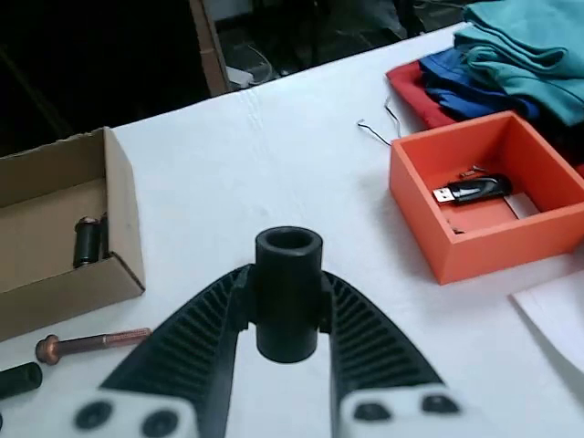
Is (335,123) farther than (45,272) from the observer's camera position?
Yes

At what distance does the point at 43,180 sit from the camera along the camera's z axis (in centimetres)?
38.2

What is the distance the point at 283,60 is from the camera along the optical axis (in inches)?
67.05

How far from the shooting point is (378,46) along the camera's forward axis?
1658 millimetres

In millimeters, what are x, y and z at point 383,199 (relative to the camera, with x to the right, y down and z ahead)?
(69, -17, 342)

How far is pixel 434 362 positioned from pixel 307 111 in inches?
10.86

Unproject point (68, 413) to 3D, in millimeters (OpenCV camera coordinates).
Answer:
(-42, 35, 74)

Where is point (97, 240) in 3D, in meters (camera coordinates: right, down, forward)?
(-0.162, 0.017, 0.331)

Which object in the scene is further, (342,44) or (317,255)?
(342,44)

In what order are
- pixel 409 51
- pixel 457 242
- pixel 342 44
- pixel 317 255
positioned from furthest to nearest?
pixel 342 44
pixel 409 51
pixel 457 242
pixel 317 255

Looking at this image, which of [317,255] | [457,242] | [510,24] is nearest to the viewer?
[317,255]

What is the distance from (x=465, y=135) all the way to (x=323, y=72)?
0.680 feet

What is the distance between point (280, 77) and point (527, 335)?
1.54m

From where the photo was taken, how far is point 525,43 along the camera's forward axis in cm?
33.5

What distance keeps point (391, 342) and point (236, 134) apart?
1.153ft

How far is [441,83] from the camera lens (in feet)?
1.28

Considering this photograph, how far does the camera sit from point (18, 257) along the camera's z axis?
34.7 centimetres

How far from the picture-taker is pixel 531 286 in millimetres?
278

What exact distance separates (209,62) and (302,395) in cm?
106.1

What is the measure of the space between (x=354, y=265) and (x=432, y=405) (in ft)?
0.75

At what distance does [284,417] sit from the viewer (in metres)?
0.24

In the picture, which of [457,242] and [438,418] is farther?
[457,242]

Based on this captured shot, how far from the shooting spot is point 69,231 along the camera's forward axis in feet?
1.18
